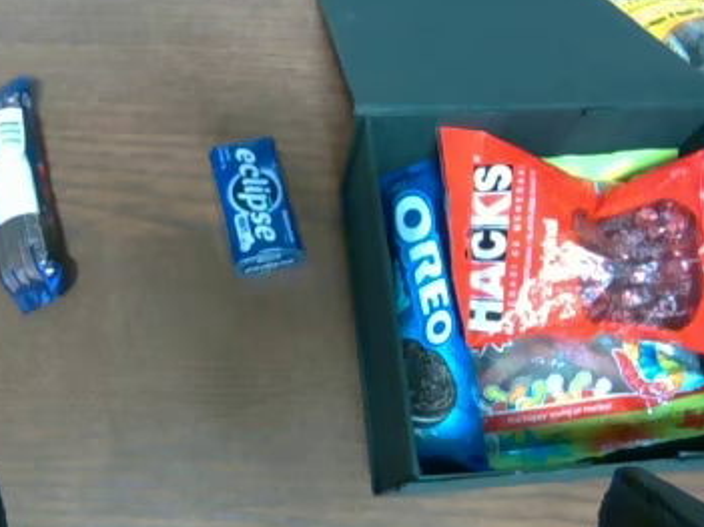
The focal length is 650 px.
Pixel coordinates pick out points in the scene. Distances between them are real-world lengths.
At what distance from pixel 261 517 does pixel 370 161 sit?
18.6 cm

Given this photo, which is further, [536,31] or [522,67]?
[536,31]

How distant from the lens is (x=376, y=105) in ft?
1.090

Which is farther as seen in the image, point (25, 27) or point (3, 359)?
point (25, 27)

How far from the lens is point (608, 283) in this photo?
1.148 feet

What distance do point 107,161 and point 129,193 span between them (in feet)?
0.089

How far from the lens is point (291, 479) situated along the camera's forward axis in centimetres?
33.4

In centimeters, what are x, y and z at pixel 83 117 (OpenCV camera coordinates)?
(-17.1, -9.3, 40.1)

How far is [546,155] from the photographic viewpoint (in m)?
0.385

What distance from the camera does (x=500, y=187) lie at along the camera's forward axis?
0.343 metres

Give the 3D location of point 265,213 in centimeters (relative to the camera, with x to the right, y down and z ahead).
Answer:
(-4.9, -2.8, 36.4)

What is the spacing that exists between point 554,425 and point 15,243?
0.299 meters

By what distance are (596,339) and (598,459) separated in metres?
0.061

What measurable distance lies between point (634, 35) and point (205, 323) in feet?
1.048

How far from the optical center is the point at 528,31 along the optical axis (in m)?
0.421

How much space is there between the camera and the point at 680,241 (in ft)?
1.186

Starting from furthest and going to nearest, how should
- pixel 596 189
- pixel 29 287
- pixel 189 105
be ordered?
pixel 189 105 → pixel 596 189 → pixel 29 287

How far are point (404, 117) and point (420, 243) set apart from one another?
65 mm

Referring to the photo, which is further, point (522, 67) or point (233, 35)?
point (233, 35)

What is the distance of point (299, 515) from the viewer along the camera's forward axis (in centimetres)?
32.7

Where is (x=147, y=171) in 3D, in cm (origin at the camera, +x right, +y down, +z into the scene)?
(-12.6, -5.7, 39.2)

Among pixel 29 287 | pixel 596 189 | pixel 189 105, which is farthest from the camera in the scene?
pixel 189 105

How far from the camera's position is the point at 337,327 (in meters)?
0.369
